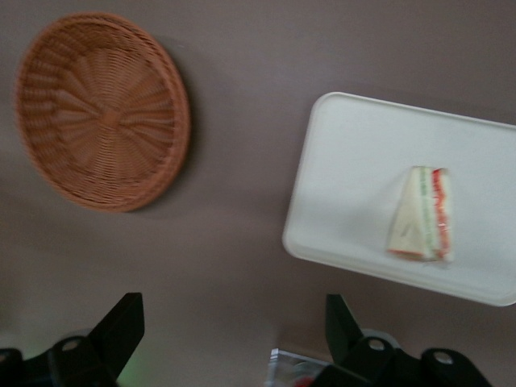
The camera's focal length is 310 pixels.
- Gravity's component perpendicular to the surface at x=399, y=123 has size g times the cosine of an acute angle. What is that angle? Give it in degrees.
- roughly 0 deg
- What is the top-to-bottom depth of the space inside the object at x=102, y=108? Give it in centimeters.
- roughly 4.8 centimeters
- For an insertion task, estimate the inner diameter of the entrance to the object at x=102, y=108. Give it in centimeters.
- roughly 27.3 centimeters
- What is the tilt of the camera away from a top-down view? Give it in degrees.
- roughly 15 deg
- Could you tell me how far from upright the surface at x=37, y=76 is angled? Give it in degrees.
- roughly 33 deg
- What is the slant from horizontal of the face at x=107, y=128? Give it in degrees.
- roughly 1 deg
